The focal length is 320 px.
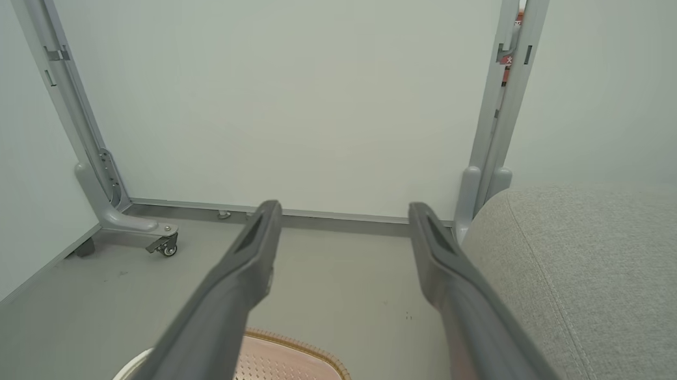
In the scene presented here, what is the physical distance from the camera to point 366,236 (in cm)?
89.3

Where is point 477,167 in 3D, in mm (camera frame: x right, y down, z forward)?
(321, -52, 740)

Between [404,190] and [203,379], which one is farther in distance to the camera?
[404,190]

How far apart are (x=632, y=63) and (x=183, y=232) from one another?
1.132 m

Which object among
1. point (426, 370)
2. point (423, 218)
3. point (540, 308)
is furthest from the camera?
point (426, 370)

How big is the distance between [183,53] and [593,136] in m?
0.913

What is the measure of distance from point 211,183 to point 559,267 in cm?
79.8

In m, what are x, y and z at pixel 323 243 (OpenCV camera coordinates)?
(-0.041, 0.146, 0.867)

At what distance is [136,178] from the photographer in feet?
2.942

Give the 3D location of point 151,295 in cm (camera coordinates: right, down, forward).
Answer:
(-43.3, 24.5, 72.6)

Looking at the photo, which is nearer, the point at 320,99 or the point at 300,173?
the point at 320,99

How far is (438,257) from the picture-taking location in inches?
3.33

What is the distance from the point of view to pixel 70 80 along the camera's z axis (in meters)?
0.737

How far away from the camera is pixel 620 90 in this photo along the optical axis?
2.026 ft

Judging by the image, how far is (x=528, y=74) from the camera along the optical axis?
2.065ft

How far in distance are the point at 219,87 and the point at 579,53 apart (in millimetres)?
752

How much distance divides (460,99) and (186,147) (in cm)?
67.9

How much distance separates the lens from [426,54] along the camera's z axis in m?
0.639

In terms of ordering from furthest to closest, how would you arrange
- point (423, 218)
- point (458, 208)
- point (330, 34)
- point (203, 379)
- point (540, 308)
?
point (458, 208) → point (330, 34) → point (540, 308) → point (423, 218) → point (203, 379)

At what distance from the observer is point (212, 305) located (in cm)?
7.1

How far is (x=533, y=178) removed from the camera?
0.733 meters

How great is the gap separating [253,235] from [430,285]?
0.053m
